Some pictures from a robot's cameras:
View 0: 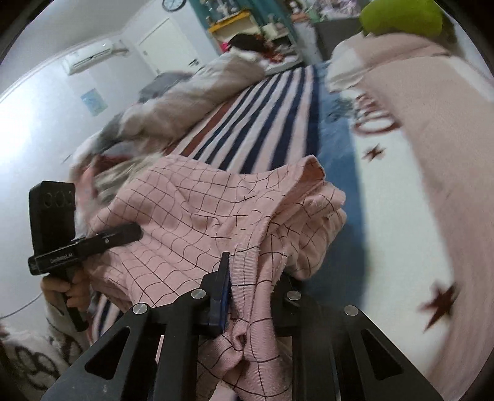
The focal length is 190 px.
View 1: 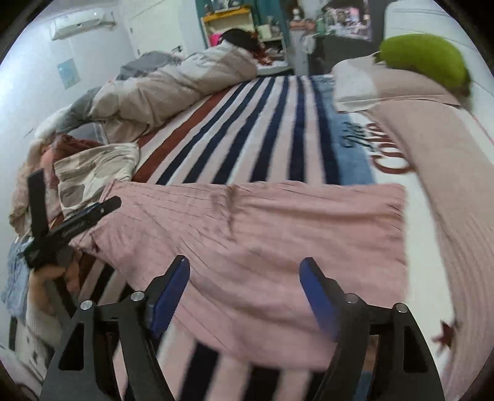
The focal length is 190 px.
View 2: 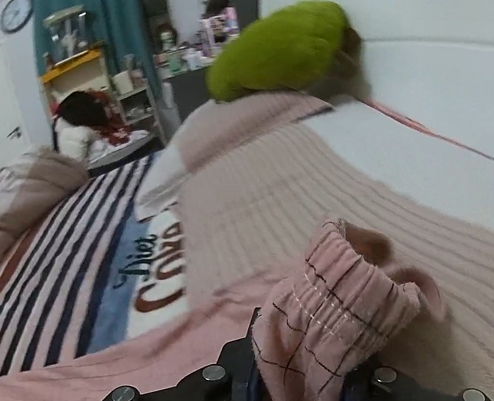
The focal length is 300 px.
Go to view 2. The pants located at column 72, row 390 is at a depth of 25.6 centimeters.
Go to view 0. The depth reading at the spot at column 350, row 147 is 27.7 centimeters.
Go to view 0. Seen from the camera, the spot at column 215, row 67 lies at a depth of 78.3 centimeters.
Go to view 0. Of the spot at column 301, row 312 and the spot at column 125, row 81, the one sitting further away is the spot at column 125, row 81.
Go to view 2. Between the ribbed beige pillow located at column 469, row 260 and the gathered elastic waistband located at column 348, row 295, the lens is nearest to the gathered elastic waistband.
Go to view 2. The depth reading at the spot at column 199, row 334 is 23.0 centimeters.
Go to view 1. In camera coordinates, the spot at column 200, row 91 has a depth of 70.5 centimeters.
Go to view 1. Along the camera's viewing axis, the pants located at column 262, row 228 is 22.5 centimeters out.
